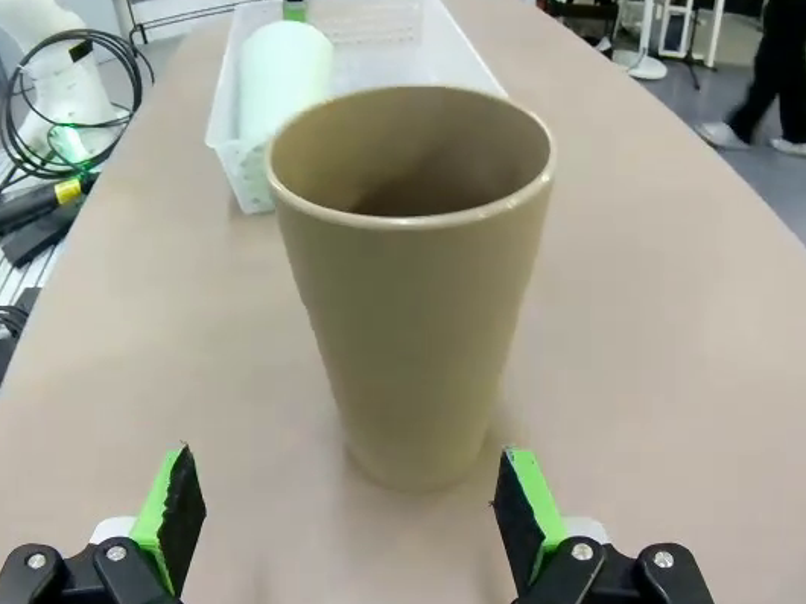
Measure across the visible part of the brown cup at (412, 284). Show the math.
Physical span ≈ 7.3 cm
Endpoints: (289, 258), (519, 308)
Span in pixels = √((519 - 289)² + (308 - 258)²) = 235 px
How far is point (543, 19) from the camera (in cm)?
74.4
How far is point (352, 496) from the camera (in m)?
0.24
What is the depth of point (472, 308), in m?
0.15
